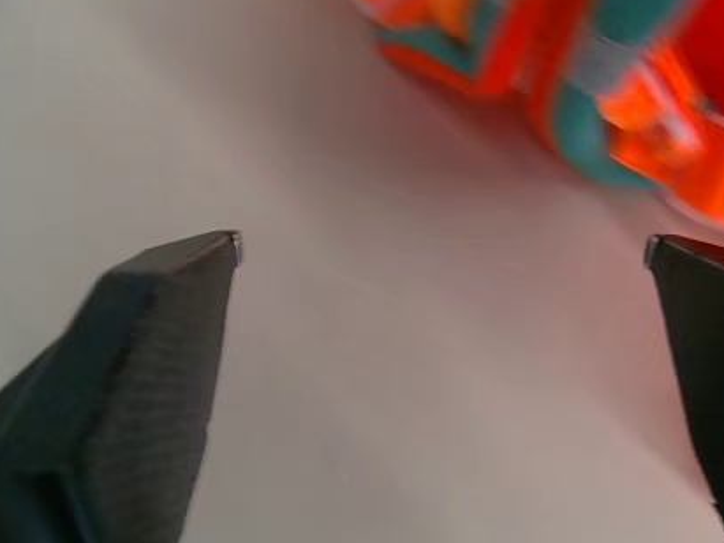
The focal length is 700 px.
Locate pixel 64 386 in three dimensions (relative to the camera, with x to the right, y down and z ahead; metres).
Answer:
(-0.026, 0.010, 0.063)

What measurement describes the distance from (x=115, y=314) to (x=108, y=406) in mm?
11

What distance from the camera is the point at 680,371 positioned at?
9.0 centimetres

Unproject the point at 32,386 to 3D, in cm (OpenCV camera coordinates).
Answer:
(-2.9, 1.0, 6.4)

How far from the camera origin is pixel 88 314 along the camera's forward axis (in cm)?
7.0

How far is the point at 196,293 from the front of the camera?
0.278 ft

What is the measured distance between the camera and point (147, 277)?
0.243 ft

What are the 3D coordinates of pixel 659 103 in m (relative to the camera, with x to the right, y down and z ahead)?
(0.069, -0.039, 0.156)

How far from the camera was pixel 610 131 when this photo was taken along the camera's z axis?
0.552ft

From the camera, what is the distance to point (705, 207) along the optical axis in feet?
0.607

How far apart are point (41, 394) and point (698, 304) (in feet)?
0.241

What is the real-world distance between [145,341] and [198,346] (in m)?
0.016

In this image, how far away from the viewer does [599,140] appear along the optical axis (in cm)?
17.0

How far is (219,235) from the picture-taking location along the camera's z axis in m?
0.101

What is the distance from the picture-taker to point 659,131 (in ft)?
0.549
